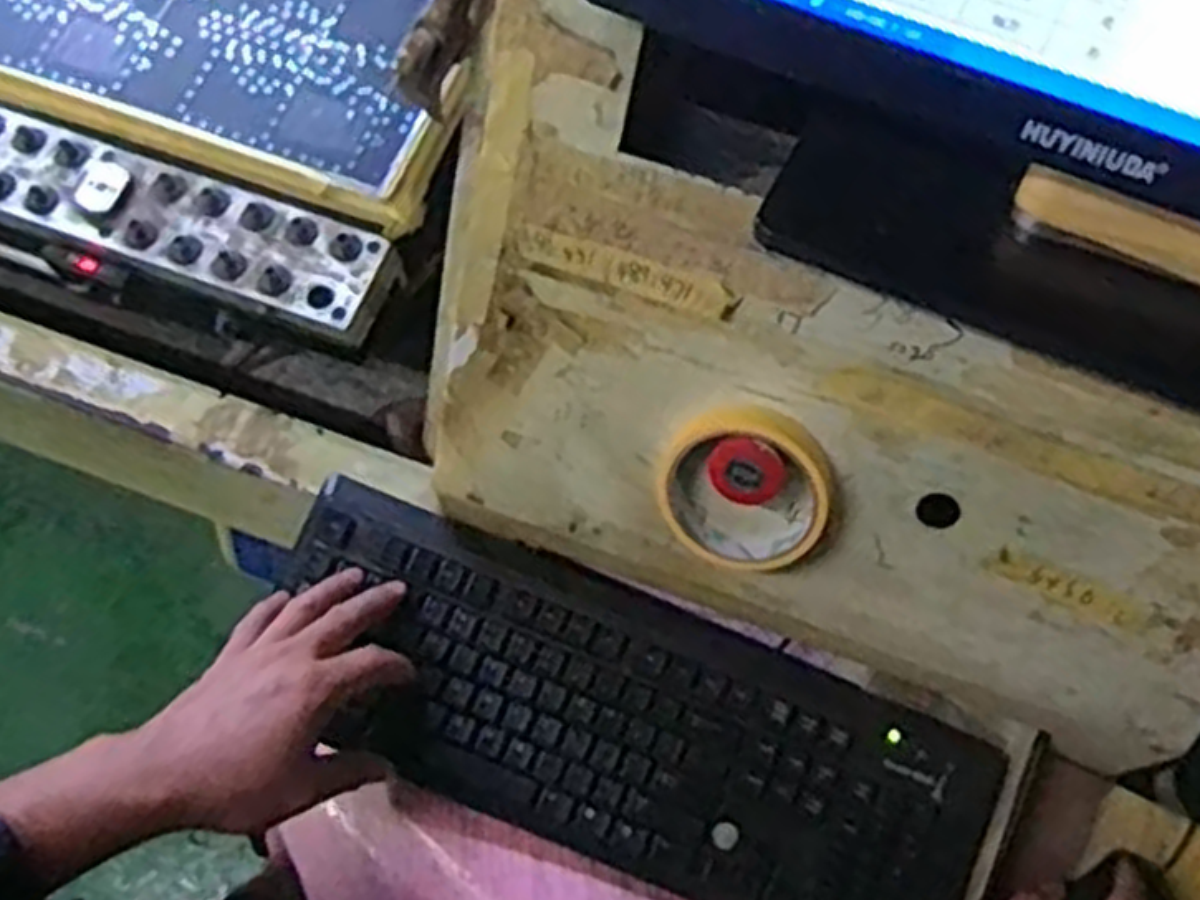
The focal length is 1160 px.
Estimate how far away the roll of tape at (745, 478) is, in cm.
61.5
